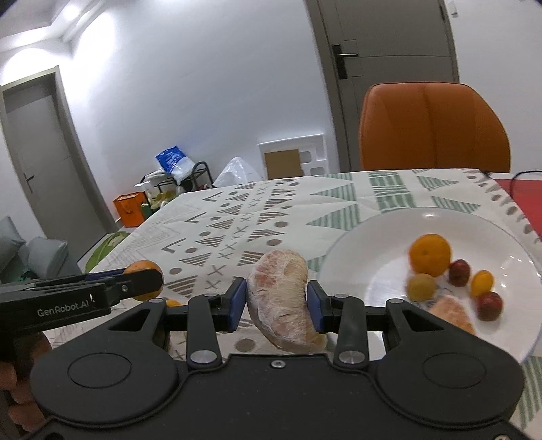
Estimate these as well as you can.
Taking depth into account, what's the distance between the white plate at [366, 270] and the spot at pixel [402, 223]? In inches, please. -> 2.7 inches
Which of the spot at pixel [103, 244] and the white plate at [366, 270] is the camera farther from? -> the spot at pixel [103, 244]
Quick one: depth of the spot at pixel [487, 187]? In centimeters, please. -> 29.7 centimeters
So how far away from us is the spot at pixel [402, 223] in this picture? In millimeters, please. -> 251 millimeters
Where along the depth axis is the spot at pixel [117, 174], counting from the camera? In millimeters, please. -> 2272 millimeters
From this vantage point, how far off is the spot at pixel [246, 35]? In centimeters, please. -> 132.7 centimeters
